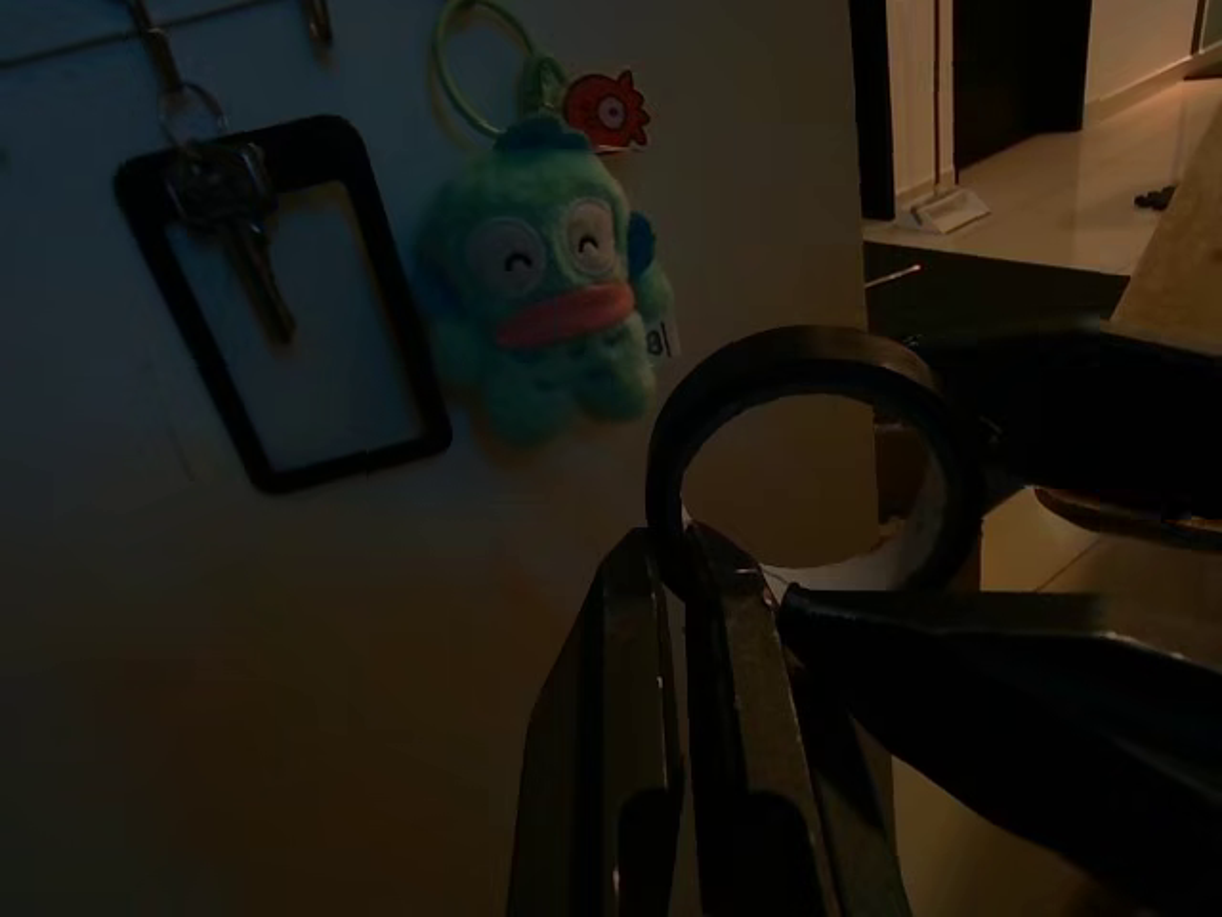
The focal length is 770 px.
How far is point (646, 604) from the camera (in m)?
0.088
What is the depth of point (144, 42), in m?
0.197
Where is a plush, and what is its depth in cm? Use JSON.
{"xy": [545, 281], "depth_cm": 23.3}
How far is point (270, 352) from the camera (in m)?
0.235
